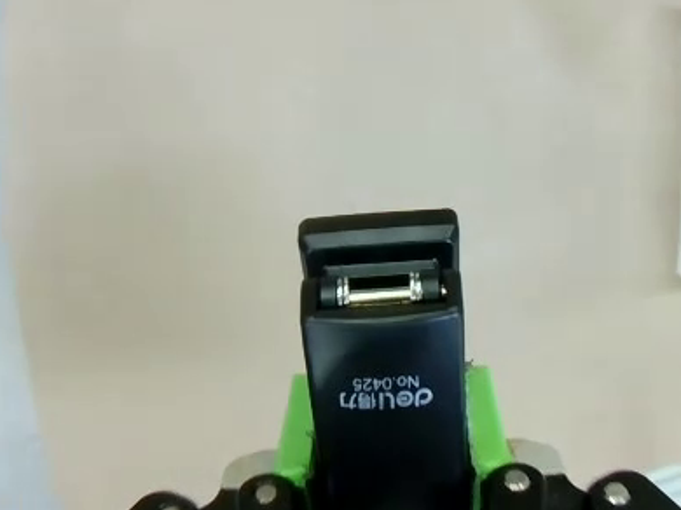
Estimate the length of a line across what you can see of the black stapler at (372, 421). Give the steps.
True size ≈ 2.7 cm
Edge pixels: (313, 425), (466, 415)
Apparent size = sqrt((466 - 313)^2 + (425 - 415)^2) = 153 px
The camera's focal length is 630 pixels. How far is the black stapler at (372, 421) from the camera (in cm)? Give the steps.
Depth = focal length * true size / apparent size = 630 * 2.7 / 153 = 11.1 cm
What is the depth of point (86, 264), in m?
0.355
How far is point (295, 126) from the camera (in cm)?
37.0
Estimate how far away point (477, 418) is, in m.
0.122
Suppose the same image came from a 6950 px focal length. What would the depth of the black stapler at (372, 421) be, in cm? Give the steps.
Depth = focal length * true size / apparent size = 6950 * 2.7 / 153 = 122.6 cm
